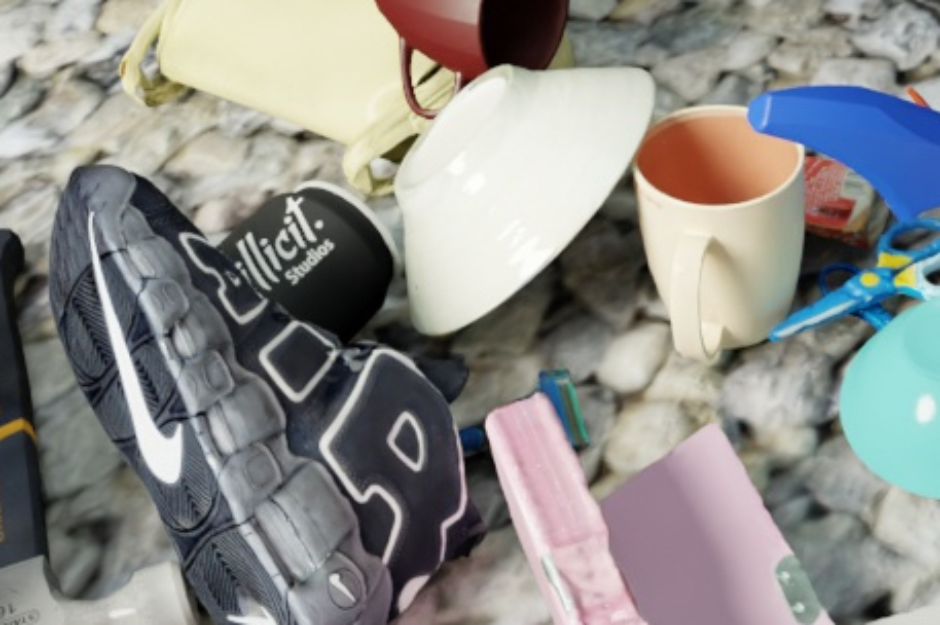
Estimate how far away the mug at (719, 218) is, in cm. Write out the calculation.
Edge pixels: (709, 106), (709, 361)
True size ≈ 12.6 cm
Size in pixels = 361 − 106 = 255 px
Focal length ≈ 1890 px
Distance from the camera = focal length × true size / size in pixels = 1890 × 12.6 / 255 = 93.4 cm
